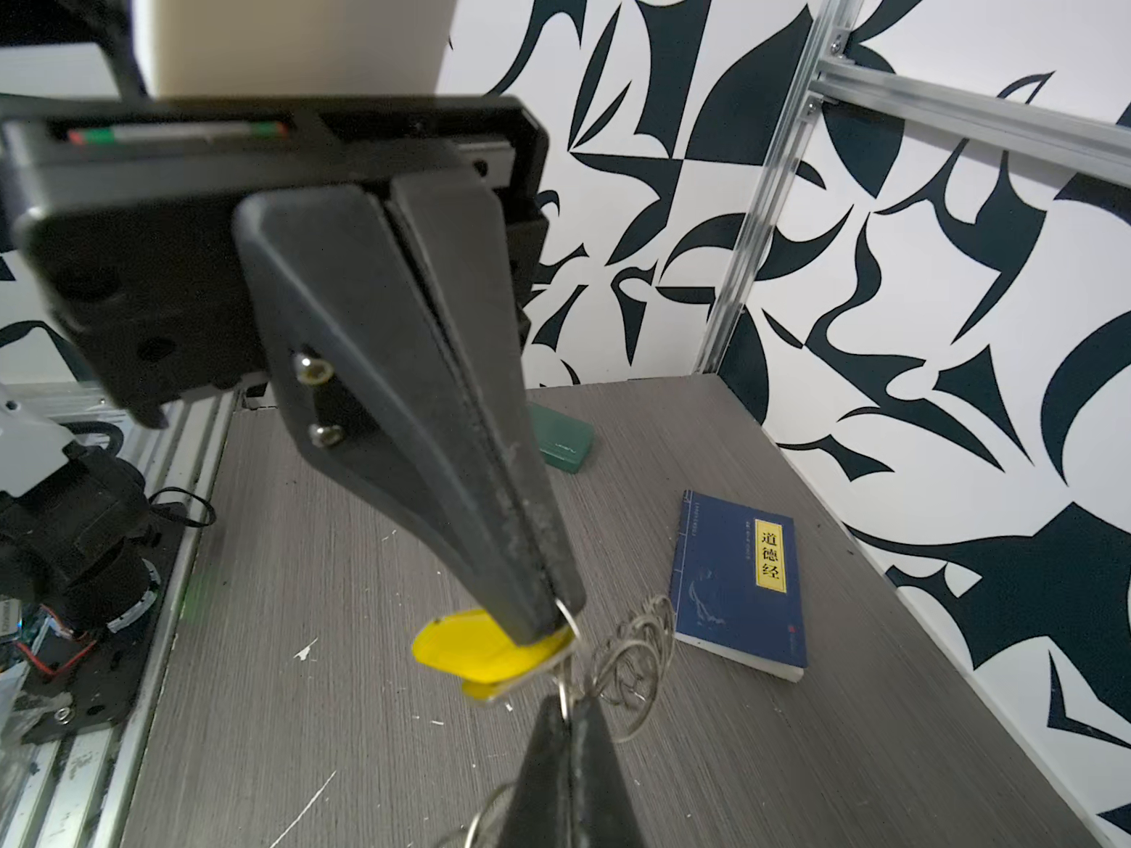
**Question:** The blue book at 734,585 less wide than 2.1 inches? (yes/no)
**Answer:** No

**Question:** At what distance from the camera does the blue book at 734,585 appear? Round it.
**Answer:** Around 20 inches

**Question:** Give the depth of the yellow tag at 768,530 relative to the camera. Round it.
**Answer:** Around 22 inches

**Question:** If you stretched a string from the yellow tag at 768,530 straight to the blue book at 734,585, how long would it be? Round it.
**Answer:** Around 4 inches

